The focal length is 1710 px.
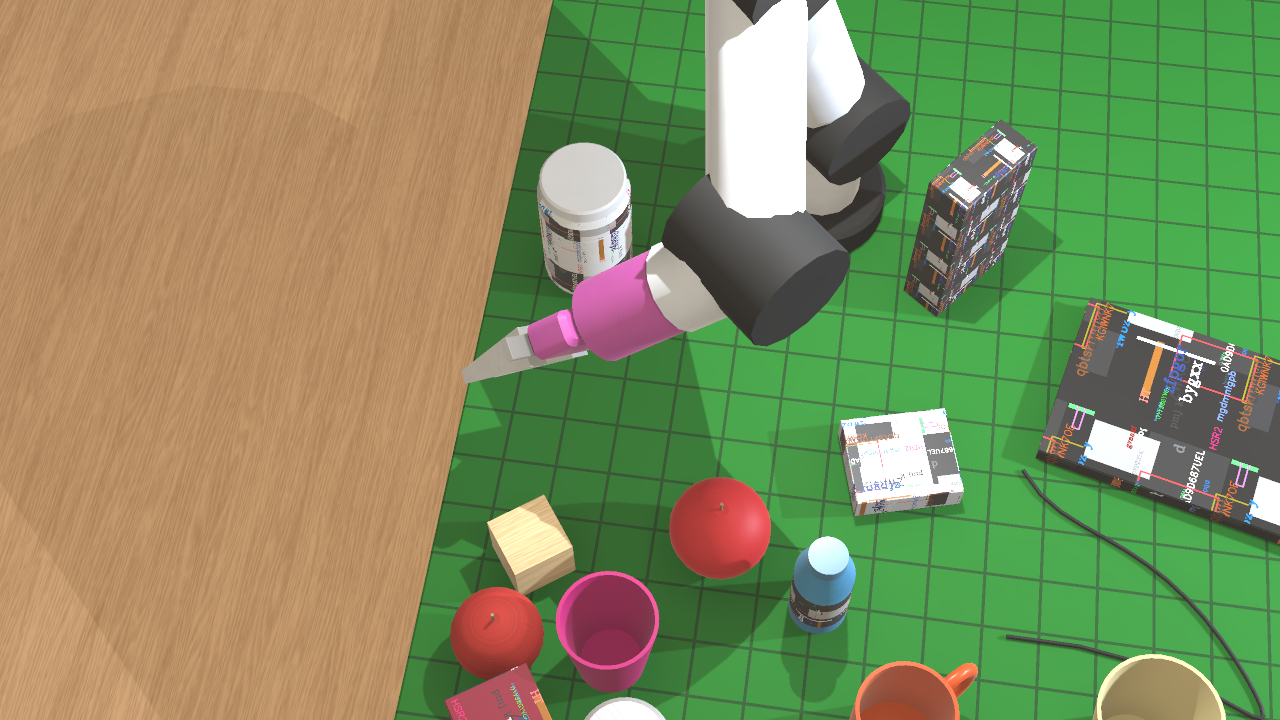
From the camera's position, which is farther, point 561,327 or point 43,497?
point 43,497

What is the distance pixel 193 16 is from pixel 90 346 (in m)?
0.602

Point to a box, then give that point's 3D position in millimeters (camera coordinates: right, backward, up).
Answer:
(900,462), at (210, -1379, -83)

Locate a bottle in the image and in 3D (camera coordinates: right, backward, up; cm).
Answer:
[821,586], at (13.4, -126.6, -16.7)

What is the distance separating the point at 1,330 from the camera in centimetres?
245.4

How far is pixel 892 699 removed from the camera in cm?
130.2

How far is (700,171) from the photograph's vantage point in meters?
1.547

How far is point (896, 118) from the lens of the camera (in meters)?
1.380

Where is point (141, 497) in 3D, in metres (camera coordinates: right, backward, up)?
(-0.677, -2.327, -0.187)

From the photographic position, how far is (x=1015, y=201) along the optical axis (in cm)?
141.0

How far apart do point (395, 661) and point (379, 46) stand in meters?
1.006

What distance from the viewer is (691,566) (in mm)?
1327

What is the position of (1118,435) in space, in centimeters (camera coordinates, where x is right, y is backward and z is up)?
(39.1, -140.0, -6.2)

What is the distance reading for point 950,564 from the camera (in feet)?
4.476

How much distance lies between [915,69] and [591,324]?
0.530m

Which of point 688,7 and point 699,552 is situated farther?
point 688,7

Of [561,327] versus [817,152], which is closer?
[561,327]

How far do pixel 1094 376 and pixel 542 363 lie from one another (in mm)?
477

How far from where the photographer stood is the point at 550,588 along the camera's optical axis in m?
1.359
